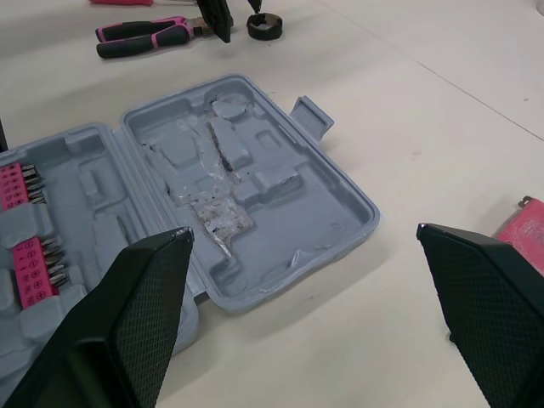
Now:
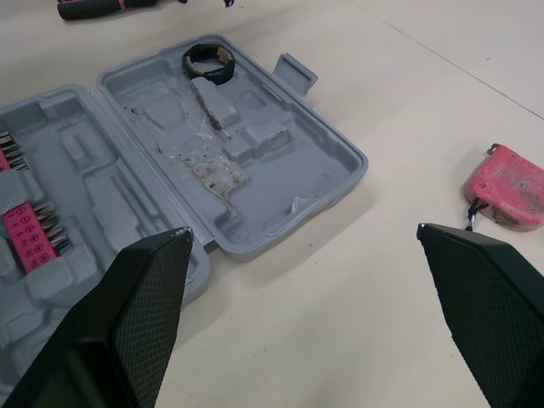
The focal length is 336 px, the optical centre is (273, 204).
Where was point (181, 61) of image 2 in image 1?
[203, 100]
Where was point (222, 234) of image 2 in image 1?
[216, 285]
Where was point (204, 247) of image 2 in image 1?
[194, 299]
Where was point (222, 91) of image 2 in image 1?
[238, 131]
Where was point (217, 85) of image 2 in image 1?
[234, 125]
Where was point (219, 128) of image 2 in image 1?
[230, 170]
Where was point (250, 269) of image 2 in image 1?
[243, 324]
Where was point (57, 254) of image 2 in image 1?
[54, 292]
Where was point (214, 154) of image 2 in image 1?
[222, 196]
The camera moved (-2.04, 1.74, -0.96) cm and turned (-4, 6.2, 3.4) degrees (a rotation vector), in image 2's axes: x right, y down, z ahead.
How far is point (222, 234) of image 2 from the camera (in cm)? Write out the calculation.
Same point in image 1: (216, 285)
Lens distortion: small
Corrected for the turn = (216, 285) rotated by (4, -6.2, -3.4) degrees = (183, 266)
Parallax in x = 183 − 222 = -39 px
Pixels from centre = 183 − 273 = -90 px
Depth = (focal length × move right − pixels from centre × move ahead) / parallax = (336 × (-2.04) − (-90) × (-0.96)) / (-39) = (-685.44 − 86.4) / (-39) = -771.84 / (-39) = 19.8 cm
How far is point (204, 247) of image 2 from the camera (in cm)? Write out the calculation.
Same point in image 1: (194, 299)
Lens distortion: small
Corrected for the turn = (194, 299) rotated by (4, -6.2, -3.4) degrees = (162, 282)
Parallax in x = 162 − 204 = -42 px
Pixels from centre = 162 − 273 = -111 px
Depth = (focal length × move right − pixels from centre × move ahead) / parallax = (336 × (-2.04) − (-111) × (-0.96)) / (-42) = (-685.44 − 106.56) / (-42) = -792 / (-42) = 18.9 cm
